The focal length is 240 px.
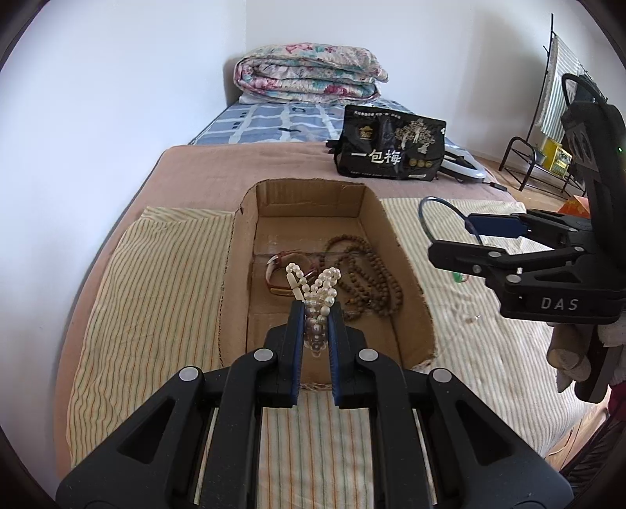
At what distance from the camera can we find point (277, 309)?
0.819ft

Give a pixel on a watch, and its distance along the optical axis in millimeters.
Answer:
(276,270), 286 millimeters

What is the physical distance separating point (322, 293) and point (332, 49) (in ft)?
3.887

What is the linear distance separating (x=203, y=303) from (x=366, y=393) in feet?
0.767

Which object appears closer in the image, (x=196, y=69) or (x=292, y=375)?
(x=292, y=375)

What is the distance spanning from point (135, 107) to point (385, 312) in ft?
1.915

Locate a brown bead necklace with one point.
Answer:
[368, 274]

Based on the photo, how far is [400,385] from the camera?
0.060m

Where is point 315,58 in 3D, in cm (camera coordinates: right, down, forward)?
(0.7, -84.9, 84.3)

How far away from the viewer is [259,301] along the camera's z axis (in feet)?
0.838

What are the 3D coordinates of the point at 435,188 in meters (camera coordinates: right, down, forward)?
(0.272, -0.131, 0.483)

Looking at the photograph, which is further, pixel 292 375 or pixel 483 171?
pixel 483 171

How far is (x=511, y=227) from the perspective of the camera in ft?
0.495

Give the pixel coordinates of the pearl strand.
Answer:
[317,298]

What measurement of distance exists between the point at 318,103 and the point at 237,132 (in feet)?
1.817

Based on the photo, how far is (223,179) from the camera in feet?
1.436

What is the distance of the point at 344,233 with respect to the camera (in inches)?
13.43

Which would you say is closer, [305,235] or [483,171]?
[305,235]

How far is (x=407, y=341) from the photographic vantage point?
212 mm

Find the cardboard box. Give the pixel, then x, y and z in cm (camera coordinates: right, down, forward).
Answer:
(411, 274), at (9.6, 2.7, 22.4)

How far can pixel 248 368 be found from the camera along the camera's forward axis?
6.7cm
